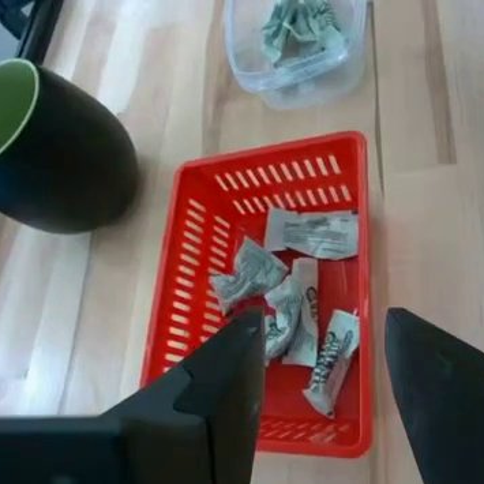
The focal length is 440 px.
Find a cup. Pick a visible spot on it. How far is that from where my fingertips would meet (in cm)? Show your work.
Where the fingertips would meet: at (326, 327), depth ≈ 11.0 cm
Cup: at (37, 143), depth ≈ 26.0 cm
Ahead = object depth − fingertip depth = 26.0 − 11.0 = 15.0 cm
Right of the fingertips ≈ -15.7 cm
Down from the fingertips ≈ -8.2 cm
Total distance = √(ahead² + right² + down²) = √(15.0² + (-15.7)² + (-8.2)²) = 23.2 cm
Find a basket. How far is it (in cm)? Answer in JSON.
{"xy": [187, 273], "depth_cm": 25.0}
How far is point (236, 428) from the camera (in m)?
0.072
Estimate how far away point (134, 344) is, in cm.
29.4
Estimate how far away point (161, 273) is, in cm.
23.6
